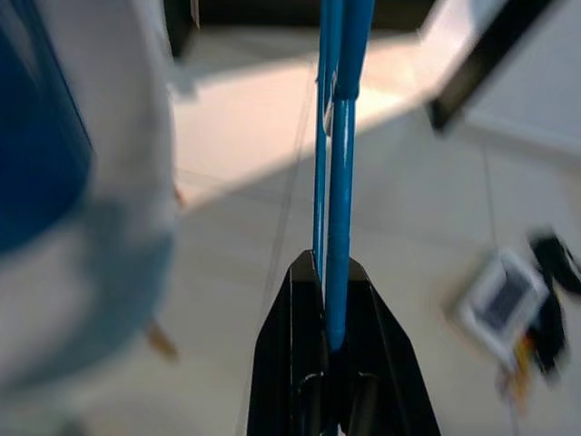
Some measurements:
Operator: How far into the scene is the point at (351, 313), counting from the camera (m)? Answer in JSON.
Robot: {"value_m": 0.075}
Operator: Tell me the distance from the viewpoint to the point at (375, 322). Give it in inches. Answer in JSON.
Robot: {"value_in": 2.9}
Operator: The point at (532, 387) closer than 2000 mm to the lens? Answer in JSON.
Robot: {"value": true}
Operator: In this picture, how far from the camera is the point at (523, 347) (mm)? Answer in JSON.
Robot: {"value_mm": 866}
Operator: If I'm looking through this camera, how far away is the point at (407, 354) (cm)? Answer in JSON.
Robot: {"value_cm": 6.8}
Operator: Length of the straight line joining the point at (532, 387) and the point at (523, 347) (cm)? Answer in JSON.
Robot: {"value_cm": 8.8}
